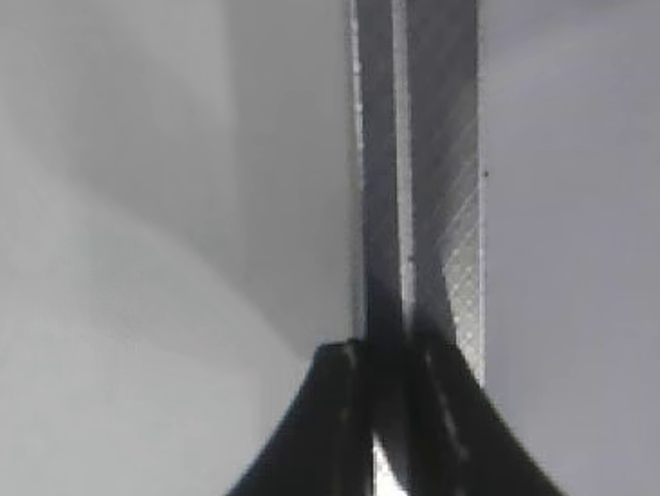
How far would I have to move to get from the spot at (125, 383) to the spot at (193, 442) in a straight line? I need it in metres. It comes to 0.015 metres.
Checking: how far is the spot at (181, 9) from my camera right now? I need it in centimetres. 11.7 centimetres, roughly.
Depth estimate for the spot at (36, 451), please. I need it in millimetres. 145 millimetres or so.
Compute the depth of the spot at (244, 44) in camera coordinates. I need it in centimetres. Looks like 11.8 centimetres.
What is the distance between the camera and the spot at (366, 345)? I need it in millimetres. Roughly 117 millimetres from the viewpoint.
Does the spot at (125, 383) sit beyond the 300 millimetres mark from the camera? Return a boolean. False
